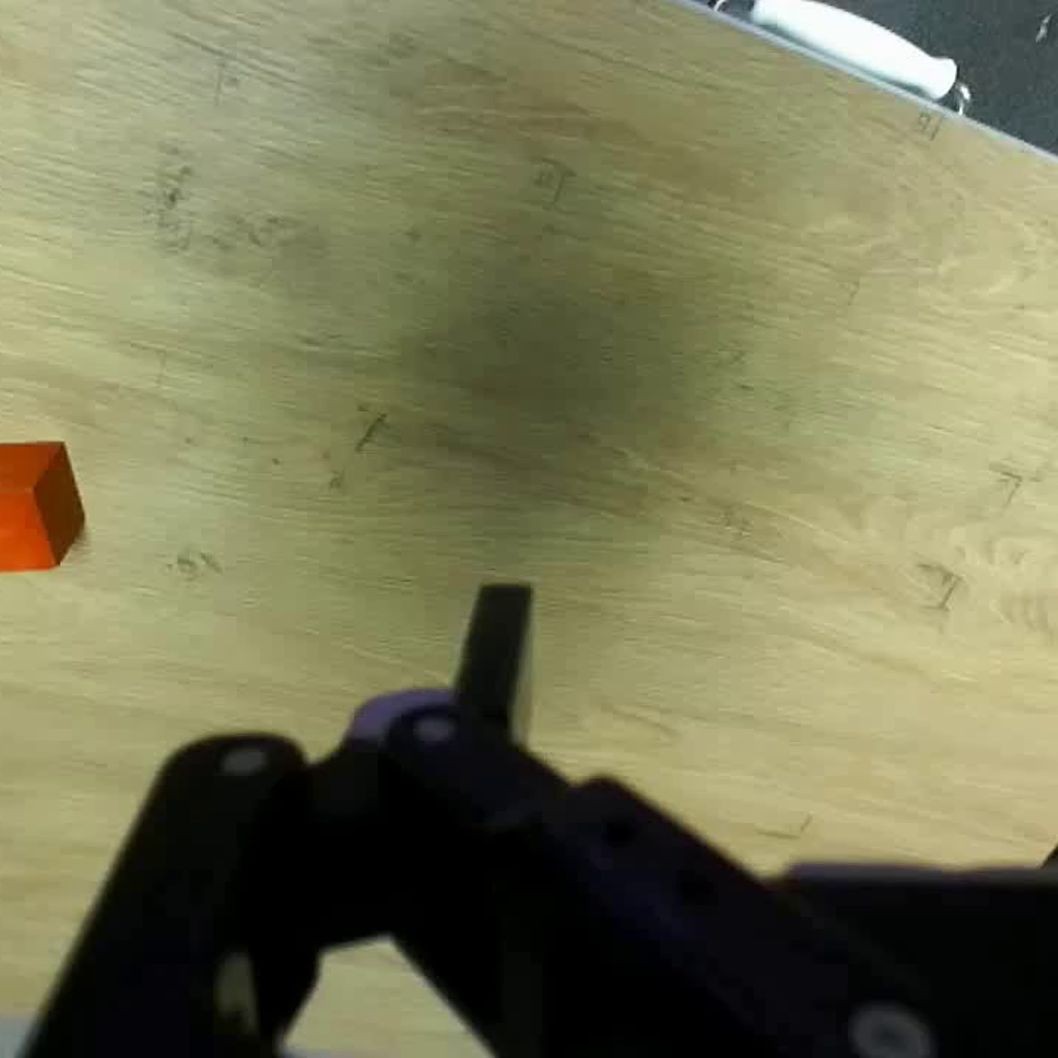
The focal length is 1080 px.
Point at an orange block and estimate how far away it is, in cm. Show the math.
Position in the image: (5, 494)
Edge pixels: (5, 443), (9, 571)
Apparent span = sqrt((9 - 5)**2 + (571 - 443)**2) = 128 px
True span ~ 5.2 cm
Depth = focal length * true span / apparent span = 1080 * 5.2 / 128 = 43.9 cm
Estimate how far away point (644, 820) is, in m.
0.093
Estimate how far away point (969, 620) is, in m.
0.558
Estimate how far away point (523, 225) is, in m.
0.421
